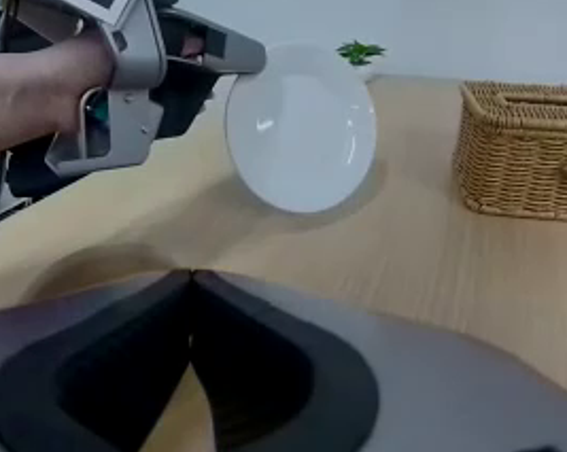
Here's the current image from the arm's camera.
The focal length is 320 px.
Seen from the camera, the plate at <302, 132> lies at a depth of 28 centimetres.
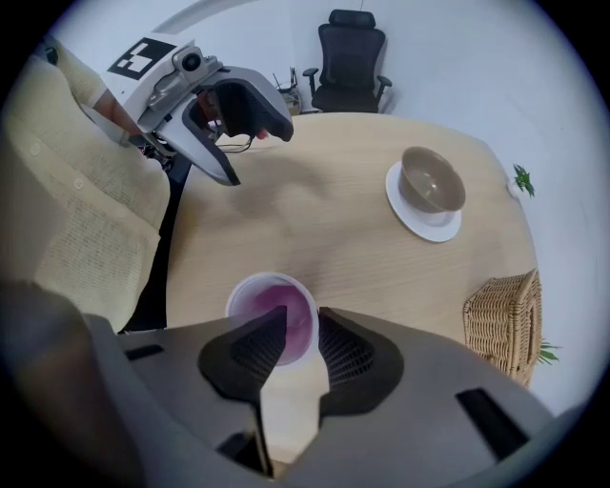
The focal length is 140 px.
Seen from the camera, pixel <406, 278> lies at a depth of 17 centimetres.
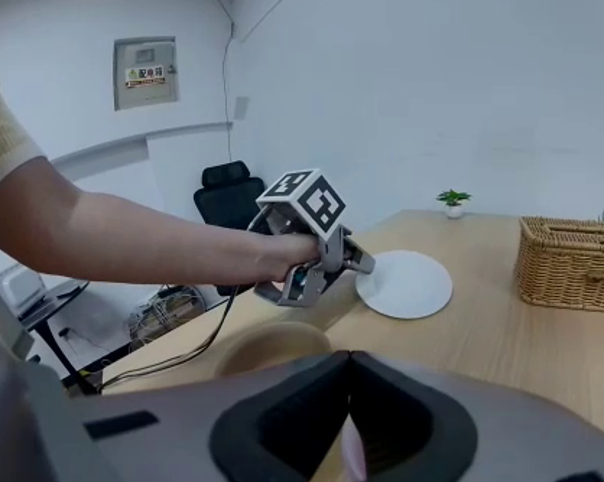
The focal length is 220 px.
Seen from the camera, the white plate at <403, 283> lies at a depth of 31 centimetres.
